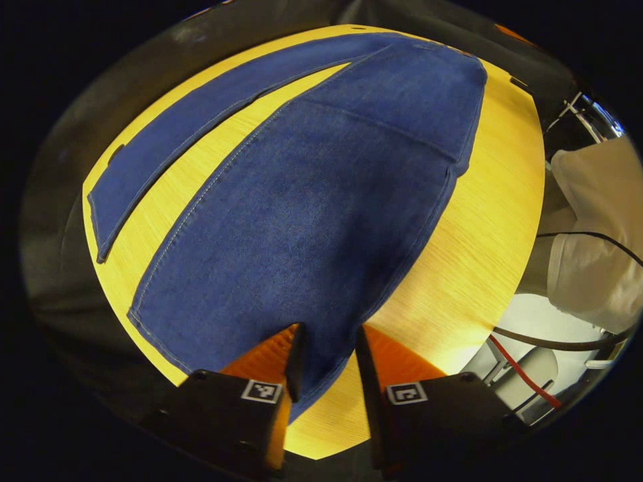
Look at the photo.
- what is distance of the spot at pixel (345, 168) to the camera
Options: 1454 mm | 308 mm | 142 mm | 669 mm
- 142 mm
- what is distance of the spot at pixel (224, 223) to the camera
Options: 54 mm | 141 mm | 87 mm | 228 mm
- 141 mm
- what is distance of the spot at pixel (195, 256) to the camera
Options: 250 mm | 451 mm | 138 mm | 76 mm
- 138 mm
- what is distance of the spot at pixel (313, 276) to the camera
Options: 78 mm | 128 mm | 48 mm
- 128 mm
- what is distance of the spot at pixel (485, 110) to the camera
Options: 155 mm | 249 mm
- 155 mm
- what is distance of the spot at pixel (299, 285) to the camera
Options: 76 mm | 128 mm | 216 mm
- 128 mm
